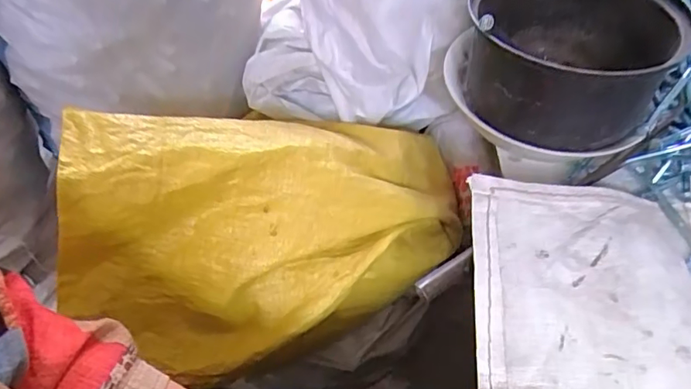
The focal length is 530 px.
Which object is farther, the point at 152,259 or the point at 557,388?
the point at 152,259

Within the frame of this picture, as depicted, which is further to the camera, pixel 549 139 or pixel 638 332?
pixel 549 139

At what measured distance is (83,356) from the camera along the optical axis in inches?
12.39

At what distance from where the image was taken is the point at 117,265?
17.06 inches

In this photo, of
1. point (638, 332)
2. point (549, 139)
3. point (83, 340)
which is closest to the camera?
point (83, 340)

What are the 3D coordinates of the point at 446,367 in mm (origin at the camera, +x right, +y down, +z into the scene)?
(118, 202, 610)

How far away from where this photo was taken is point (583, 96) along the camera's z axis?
376 mm

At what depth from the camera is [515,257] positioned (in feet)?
1.326

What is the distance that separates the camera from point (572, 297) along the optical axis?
1.260 ft

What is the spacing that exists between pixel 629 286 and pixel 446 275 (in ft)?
0.438

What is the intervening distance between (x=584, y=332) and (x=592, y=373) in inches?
1.14

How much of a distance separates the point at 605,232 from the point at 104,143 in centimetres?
38.7

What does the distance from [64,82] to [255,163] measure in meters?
0.190

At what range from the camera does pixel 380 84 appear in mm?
532

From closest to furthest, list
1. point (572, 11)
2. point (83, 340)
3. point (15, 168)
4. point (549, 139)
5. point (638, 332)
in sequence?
point (83, 340)
point (638, 332)
point (549, 139)
point (572, 11)
point (15, 168)

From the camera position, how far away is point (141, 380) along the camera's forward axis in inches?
12.81

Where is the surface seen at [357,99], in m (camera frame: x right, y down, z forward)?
(0.013, -0.096, 0.532)

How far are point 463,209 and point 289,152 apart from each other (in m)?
0.238

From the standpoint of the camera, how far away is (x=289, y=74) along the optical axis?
529 millimetres

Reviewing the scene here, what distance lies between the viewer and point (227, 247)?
17.00 inches

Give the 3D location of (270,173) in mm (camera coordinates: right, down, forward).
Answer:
(-61, -17, 429)

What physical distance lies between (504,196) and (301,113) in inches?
9.00

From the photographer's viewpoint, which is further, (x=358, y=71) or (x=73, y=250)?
(x=358, y=71)
